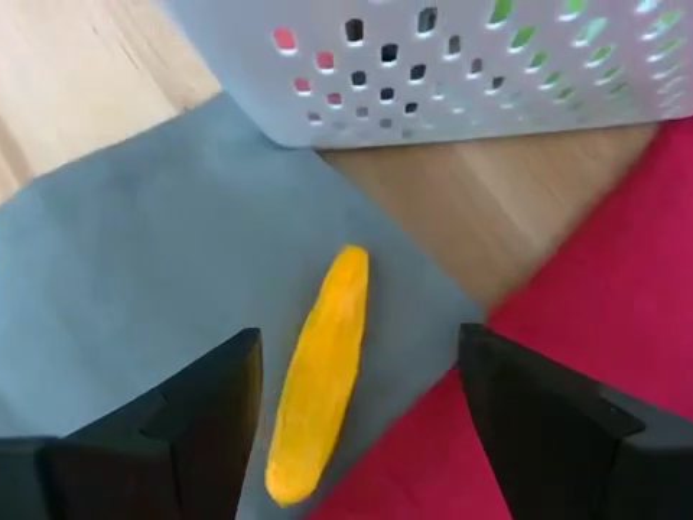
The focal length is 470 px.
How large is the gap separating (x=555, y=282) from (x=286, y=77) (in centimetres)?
8.2

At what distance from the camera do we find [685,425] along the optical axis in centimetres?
6.4

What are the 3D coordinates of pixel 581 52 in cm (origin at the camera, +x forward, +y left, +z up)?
(9.0, -4.3, 3.8)

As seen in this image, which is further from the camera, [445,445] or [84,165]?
[84,165]

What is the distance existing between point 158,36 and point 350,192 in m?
0.083

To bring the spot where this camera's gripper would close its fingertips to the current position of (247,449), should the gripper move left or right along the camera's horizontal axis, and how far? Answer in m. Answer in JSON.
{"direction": "left", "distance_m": 0.022}

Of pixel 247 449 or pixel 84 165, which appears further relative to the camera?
pixel 84 165

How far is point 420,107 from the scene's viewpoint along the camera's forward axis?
109 millimetres

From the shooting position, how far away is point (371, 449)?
11.7 cm

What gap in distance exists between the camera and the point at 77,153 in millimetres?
142

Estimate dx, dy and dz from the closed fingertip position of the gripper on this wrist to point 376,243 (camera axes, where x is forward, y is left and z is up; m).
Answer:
(0.020, -0.005, 0.025)

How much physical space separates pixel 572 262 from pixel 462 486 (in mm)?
62

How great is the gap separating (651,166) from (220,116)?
0.119 m

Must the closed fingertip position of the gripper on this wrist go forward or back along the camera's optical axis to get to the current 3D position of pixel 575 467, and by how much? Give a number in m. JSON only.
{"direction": "back", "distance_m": 0.042}

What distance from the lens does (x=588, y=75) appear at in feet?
0.325

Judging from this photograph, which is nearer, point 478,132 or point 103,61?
point 478,132

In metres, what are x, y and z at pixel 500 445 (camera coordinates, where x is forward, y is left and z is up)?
(0.089, -0.029, -0.035)

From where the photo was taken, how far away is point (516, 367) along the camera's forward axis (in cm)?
8.3

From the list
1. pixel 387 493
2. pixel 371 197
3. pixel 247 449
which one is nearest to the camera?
pixel 247 449

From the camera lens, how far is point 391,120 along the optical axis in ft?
0.379

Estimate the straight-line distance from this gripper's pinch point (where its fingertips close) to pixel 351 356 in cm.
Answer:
0.7

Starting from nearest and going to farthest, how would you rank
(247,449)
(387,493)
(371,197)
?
(247,449) → (387,493) → (371,197)

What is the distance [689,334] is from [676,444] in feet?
0.236

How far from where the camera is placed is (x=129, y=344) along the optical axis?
0.128 meters

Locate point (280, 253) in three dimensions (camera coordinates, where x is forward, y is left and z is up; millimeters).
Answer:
(130, 19, 2)

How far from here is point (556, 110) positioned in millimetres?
115
